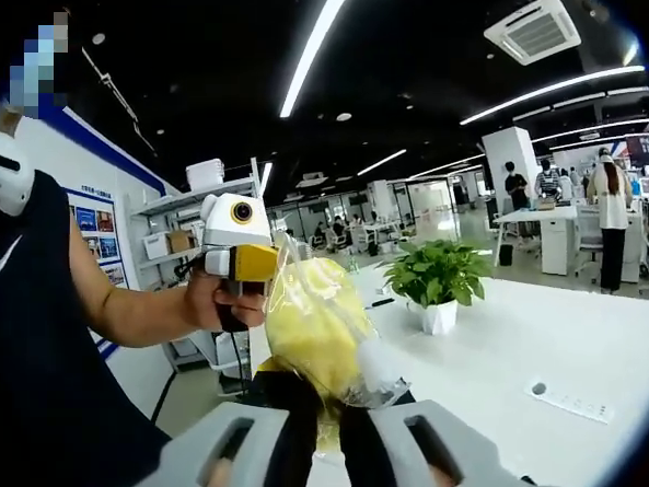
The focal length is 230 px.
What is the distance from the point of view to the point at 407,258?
2.362 ft

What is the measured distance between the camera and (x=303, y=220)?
6.044 metres

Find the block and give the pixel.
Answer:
(312, 327)

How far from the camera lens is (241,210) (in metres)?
0.247

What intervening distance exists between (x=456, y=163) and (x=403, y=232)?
2.446 meters

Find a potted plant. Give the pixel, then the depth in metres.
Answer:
(437,277), 0.641 metres

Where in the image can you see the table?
(546,338)

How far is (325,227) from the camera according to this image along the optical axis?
6169mm

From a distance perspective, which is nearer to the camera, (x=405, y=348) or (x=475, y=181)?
(x=405, y=348)

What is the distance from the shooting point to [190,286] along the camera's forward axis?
0.238 m

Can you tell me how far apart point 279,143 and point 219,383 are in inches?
150.45

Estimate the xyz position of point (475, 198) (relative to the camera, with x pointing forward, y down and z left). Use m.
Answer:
(4.981, -1.177, -3.903)

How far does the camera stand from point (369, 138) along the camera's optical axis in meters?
4.085

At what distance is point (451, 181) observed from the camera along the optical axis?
5279 millimetres

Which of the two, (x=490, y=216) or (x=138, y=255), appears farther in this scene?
(x=490, y=216)

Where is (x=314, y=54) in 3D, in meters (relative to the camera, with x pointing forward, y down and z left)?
(1.489, -1.629, 0.094)

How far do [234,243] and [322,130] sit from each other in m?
3.986

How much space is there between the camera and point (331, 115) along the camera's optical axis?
320.4cm

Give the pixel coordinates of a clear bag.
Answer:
[366, 371]

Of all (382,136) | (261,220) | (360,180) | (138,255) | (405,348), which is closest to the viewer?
(261,220)

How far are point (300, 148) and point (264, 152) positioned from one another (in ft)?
2.271
